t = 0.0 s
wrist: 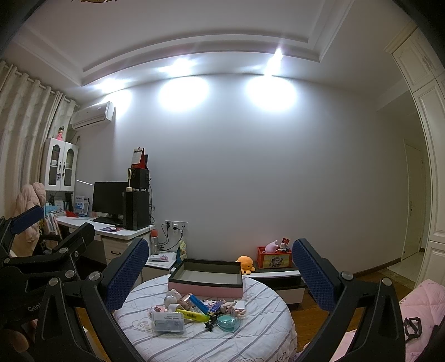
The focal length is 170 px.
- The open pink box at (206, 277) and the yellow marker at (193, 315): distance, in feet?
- Roughly 1.0 feet
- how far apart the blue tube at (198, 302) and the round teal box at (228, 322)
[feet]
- Roughly 0.4 feet
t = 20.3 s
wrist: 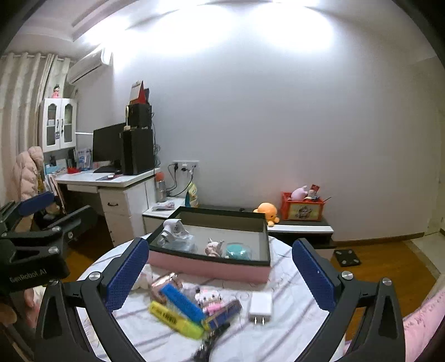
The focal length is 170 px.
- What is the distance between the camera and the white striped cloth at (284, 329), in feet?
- Roughly 0.6 feet
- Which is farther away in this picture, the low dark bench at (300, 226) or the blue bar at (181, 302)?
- The low dark bench
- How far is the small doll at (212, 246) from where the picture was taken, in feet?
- Roughly 1.2 feet
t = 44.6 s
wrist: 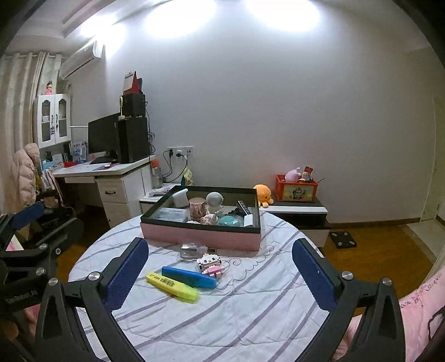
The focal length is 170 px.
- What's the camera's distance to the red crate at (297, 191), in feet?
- Roughly 4.1 feet
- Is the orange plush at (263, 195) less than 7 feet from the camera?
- Yes
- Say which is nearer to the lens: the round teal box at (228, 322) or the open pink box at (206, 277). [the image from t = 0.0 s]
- The round teal box
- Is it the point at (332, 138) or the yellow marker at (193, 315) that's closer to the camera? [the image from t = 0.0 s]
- The yellow marker at (193, 315)
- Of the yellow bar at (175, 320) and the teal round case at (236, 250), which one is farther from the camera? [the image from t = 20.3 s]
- The teal round case
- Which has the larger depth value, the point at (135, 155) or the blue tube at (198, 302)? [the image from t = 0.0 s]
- The point at (135, 155)
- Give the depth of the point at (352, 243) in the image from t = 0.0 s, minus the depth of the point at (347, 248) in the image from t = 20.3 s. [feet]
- 0.8 feet
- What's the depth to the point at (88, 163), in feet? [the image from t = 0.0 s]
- Roughly 6.1 feet
